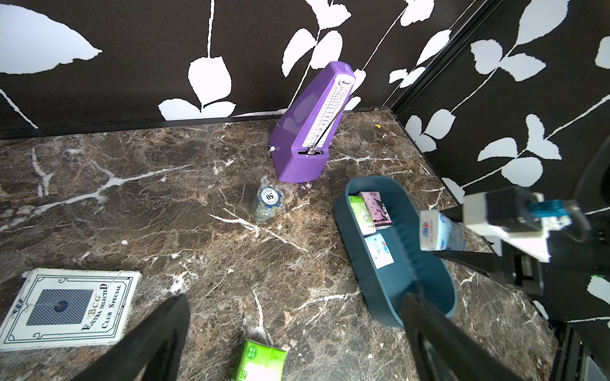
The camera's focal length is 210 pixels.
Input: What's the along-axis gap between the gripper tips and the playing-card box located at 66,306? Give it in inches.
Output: 3.0in
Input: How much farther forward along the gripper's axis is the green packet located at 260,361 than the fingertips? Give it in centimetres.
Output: 7.1cm
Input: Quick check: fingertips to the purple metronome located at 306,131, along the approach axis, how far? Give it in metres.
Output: 0.290m
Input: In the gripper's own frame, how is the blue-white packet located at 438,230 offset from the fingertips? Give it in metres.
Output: right 0.186m; down 0.092m; forward 0.166m
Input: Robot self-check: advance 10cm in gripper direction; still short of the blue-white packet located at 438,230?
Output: yes
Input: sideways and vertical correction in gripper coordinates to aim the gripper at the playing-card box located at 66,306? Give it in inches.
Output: left 9.1in; down 4.3in
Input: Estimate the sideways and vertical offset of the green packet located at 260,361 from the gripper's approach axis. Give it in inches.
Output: left 1.8in; down 7.5in
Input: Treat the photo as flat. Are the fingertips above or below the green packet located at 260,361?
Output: above
